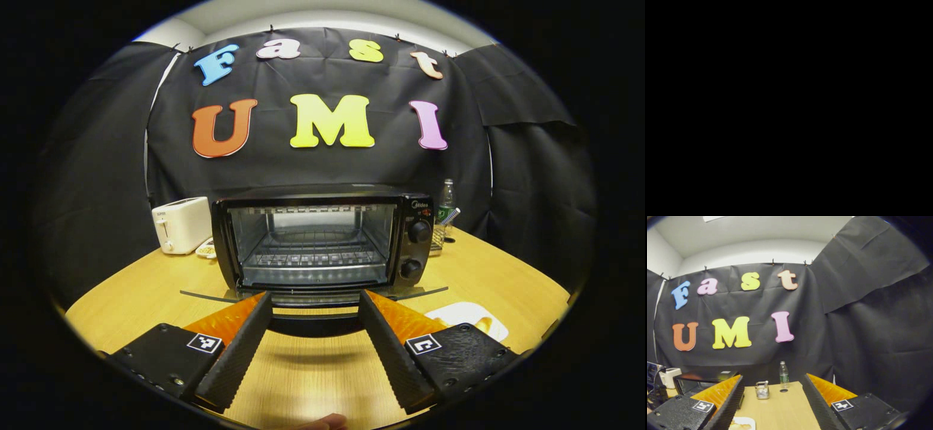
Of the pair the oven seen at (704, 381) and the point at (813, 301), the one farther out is the point at (813, 301).
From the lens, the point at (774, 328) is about 104.5 cm away.
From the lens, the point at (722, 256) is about 151.4 cm away.
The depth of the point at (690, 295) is 94.9 cm.
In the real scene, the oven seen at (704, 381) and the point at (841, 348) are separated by 96.7 cm, point to point.
